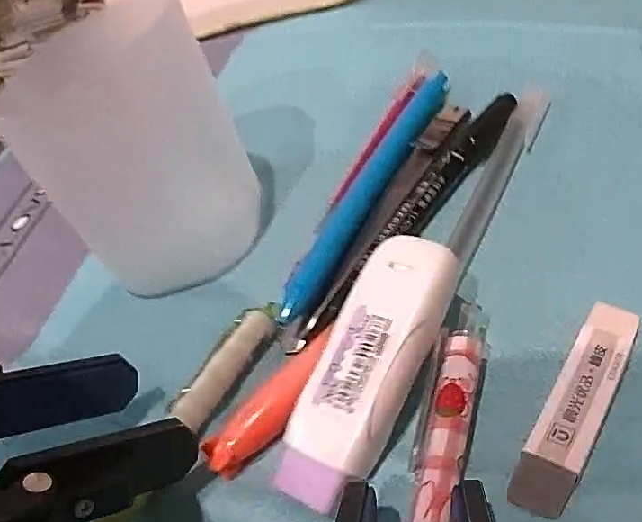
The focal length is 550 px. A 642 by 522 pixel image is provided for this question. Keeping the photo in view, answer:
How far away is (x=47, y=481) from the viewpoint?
0.104 meters

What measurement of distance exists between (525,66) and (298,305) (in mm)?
169

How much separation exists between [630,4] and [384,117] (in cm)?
18.7

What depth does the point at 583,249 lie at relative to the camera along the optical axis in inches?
6.73

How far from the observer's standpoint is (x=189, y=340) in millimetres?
193

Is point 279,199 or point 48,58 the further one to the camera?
point 279,199

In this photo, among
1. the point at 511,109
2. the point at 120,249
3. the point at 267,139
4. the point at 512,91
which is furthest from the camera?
the point at 267,139

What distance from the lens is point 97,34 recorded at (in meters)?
0.187

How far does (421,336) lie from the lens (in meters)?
0.142

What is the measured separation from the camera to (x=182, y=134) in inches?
6.97

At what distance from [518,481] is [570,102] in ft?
0.567

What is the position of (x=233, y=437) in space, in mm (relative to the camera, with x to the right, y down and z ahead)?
(-26, 49, 152)

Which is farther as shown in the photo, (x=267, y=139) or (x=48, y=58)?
(x=267, y=139)

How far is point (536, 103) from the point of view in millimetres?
228

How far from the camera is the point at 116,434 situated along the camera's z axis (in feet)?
0.421

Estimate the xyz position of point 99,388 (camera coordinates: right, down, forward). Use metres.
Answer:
(-0.069, 0.036, 0.157)

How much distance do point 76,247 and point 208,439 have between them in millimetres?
142

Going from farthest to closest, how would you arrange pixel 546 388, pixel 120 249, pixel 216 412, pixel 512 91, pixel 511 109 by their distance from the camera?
pixel 512 91, pixel 511 109, pixel 120 249, pixel 216 412, pixel 546 388

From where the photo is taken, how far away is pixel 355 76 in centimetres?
27.8

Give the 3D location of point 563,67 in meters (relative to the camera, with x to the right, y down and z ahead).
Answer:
(0.113, -0.099, 0.241)

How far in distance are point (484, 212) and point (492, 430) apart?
3.28 inches

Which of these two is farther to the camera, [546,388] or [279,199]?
[279,199]

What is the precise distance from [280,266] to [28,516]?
0.421 ft
